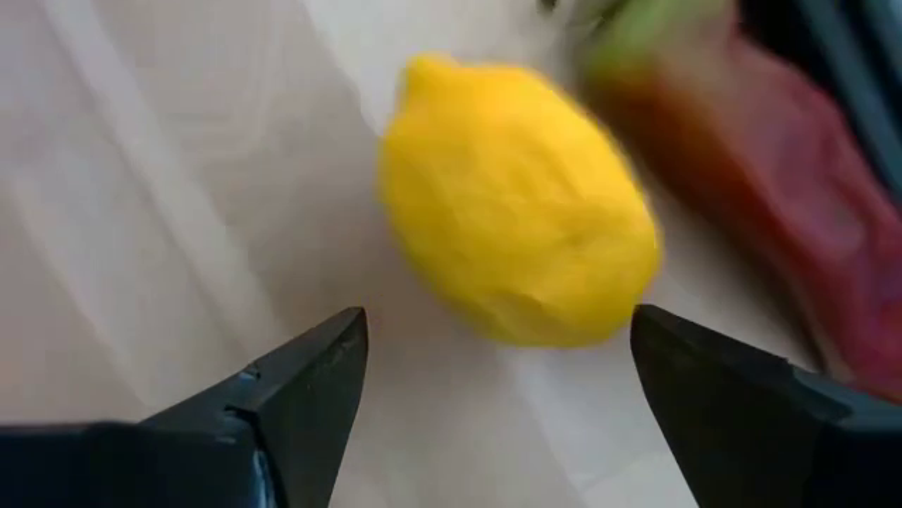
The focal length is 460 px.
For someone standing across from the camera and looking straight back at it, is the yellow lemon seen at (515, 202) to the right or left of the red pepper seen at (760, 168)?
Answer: right
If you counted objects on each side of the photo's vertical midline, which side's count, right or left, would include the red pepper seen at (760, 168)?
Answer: right
